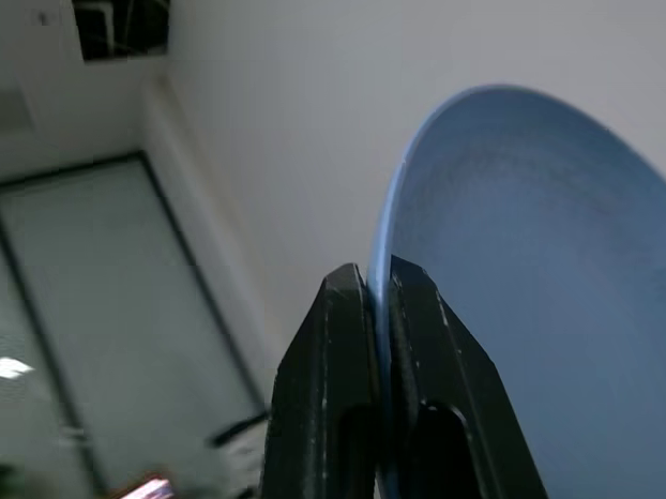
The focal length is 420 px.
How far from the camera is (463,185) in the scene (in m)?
0.139

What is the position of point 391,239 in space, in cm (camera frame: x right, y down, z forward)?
(1.1, -0.2, 8.4)

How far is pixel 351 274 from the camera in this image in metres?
0.081

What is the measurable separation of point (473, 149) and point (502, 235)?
0.031 m

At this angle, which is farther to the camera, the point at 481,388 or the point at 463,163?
the point at 463,163

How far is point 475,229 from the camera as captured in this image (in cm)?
13.9

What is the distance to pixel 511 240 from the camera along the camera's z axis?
0.486 ft

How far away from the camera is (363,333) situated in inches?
2.63

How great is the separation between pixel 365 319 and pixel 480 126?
0.314 feet

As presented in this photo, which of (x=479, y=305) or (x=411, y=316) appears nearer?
(x=411, y=316)

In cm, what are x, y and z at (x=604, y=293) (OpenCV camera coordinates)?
(10.7, 1.8, 16.7)

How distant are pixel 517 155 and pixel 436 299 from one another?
105mm

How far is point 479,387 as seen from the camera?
0.207 ft

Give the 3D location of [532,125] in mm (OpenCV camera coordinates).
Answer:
(74, -46, 156)

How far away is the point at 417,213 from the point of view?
0.403 ft

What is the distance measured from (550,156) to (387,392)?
0.136 meters

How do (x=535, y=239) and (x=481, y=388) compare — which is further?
(x=535, y=239)

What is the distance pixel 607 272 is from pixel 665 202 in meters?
0.039

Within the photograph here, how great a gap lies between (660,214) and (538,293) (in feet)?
0.247

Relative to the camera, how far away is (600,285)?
168mm

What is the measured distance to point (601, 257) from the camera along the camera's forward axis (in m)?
0.172
